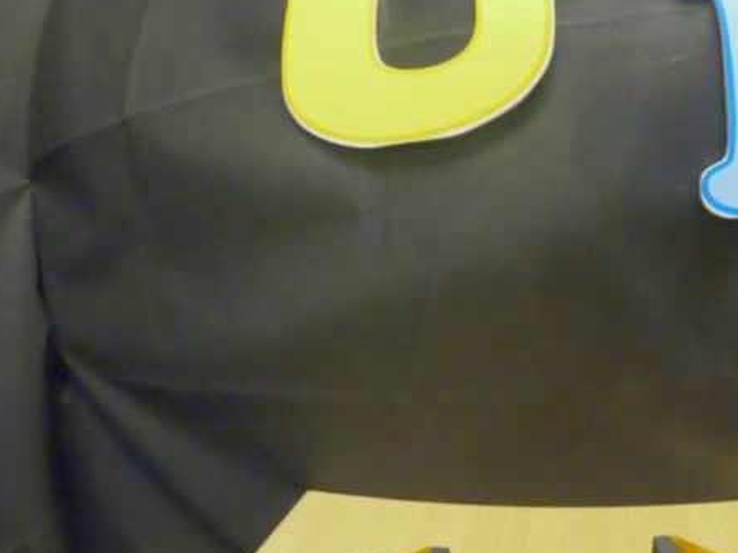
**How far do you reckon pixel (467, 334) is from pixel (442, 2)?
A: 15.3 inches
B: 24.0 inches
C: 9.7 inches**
A

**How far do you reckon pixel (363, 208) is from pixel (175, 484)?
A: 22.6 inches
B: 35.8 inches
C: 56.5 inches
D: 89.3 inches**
A

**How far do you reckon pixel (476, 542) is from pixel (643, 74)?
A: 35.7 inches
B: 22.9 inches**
B

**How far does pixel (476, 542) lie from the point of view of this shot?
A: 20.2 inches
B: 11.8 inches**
A

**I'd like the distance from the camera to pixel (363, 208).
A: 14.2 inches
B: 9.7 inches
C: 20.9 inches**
C

